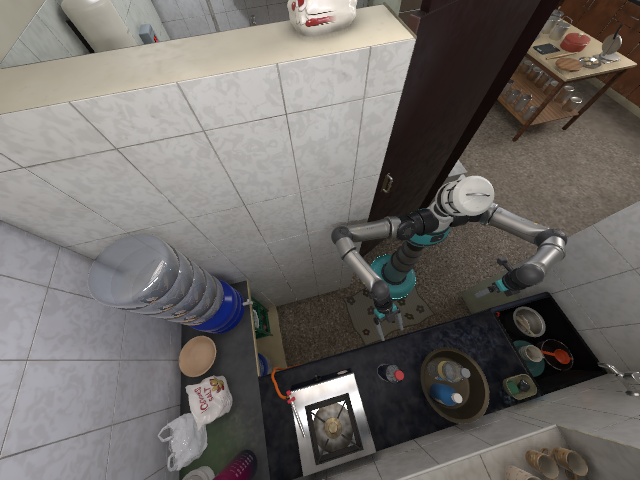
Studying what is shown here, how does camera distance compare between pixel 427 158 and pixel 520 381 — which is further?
pixel 427 158

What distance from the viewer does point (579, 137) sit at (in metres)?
2.940

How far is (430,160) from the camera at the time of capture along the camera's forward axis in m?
1.564

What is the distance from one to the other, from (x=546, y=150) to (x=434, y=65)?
315.2cm

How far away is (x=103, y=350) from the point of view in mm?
814

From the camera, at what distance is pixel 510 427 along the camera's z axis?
895 millimetres

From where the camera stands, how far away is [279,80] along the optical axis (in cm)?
50.1

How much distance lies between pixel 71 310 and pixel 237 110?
0.824 meters

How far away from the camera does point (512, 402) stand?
1085 mm

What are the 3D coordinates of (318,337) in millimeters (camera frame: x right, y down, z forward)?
(-13, 834, 1992)

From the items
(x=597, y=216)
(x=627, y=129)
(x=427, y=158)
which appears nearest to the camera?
(x=427, y=158)

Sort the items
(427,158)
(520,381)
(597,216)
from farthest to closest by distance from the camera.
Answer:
(597,216) > (427,158) > (520,381)

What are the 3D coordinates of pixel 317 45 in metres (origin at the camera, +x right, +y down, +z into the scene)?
(-0.005, -0.417, 0.499)

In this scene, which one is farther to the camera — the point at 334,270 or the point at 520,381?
the point at 334,270

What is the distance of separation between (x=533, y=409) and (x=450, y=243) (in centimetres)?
157.4

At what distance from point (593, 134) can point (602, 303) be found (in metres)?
3.290

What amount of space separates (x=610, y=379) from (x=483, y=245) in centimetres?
142.5

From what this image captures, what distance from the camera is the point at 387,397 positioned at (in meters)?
1.113

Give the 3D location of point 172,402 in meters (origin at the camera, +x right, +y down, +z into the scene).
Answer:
(-0.687, 0.757, 1.085)

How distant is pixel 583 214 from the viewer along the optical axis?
2.435m

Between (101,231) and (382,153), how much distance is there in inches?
37.31

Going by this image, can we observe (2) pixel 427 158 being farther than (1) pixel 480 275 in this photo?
No

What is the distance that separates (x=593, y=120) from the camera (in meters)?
3.070
